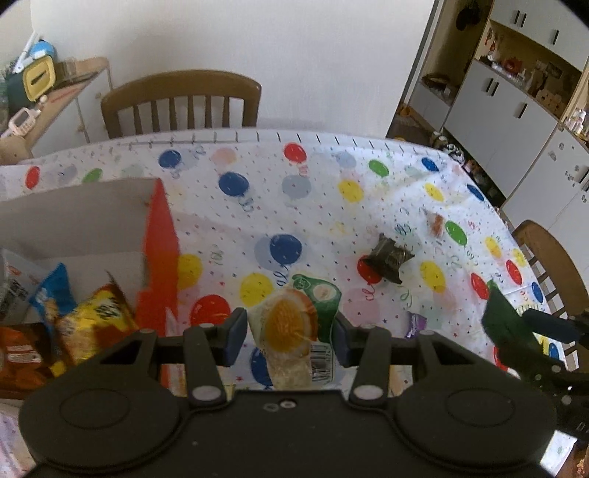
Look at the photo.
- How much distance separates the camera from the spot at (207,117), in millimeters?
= 702
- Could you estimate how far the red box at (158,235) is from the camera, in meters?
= 0.21
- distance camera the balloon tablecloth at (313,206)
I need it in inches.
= 15
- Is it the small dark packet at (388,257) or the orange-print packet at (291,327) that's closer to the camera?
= orange-print packet
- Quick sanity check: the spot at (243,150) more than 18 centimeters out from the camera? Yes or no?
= yes
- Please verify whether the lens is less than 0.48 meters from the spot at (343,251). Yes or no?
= yes
